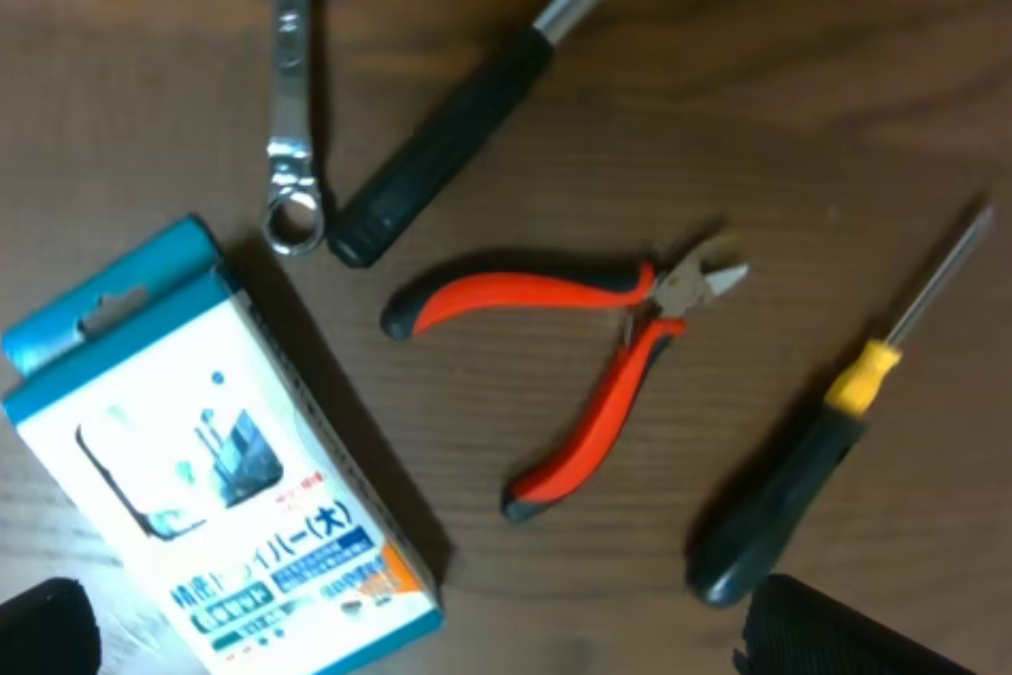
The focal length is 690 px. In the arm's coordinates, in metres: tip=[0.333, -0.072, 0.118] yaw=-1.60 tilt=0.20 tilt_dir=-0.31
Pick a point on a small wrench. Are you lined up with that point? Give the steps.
Small wrench: pixel (292, 141)
Going straight down, the gripper lands at: (386, 392)
Error right in the image: about -0.025 m
Error up in the image: about 0.076 m
Image right, in the arm's axes = (cos(yaw), sin(yaw)) = (cos(-1.60), sin(-1.60)) = (-0.029, -1.000)
Image up, in the arm's axes = (-sin(yaw), cos(yaw)) = (1.000, -0.029)
Move = error right * image right + error up * image up = -0.025 * (-0.029, -1.000) + 0.076 * (1.000, -0.029) = (0.077, 0.023) m
Goal = tip + move = (0.333, -0.072) + (0.077, 0.023) = (0.410, -0.049) m
Length of the move = sqrt(0.077^2 + 0.023^2) = 0.080 m
Lined up (within 0.02 m)? 0.080 >= 0.02, so no
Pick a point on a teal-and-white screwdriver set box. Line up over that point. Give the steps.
Teal-and-white screwdriver set box: pixel (165, 414)
Going straight down, the gripper lands at: (386, 392)
Error right in the image: about -0.064 m
Error up in the image: about 0.000 m
Image right, in the arm's axes = (cos(yaw), sin(yaw)) = (cos(-1.60), sin(-1.60)) = (-0.029, -1.000)
Image up, in the arm's axes = (-sin(yaw), cos(yaw)) = (1.000, -0.029)
Move = error right * image right + error up * image up = -0.064 * (-0.029, -1.000) + 0.000 * (1.000, -0.029) = (0.002, 0.064) m
Goal = tip + move = (0.333, -0.072) + (0.002, 0.064) = (0.335, -0.008) m
Length of the move = sqrt(0.002^2 + 0.064^2) = 0.064 m
Lined up before moving (within 0.02 m)? 0.064 >= 0.02, so no
